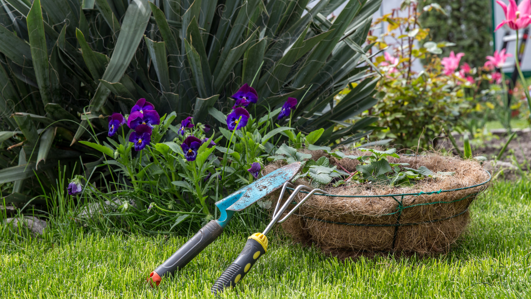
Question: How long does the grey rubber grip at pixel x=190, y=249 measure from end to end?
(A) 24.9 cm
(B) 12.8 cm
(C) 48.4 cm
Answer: B

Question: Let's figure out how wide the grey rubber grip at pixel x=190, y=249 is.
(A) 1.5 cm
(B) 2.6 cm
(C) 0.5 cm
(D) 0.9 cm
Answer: B

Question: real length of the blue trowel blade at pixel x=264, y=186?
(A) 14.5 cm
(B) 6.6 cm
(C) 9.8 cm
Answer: A

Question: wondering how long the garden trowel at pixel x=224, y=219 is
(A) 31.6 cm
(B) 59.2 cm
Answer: A

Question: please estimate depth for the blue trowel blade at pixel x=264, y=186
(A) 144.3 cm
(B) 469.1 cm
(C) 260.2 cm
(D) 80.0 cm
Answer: D

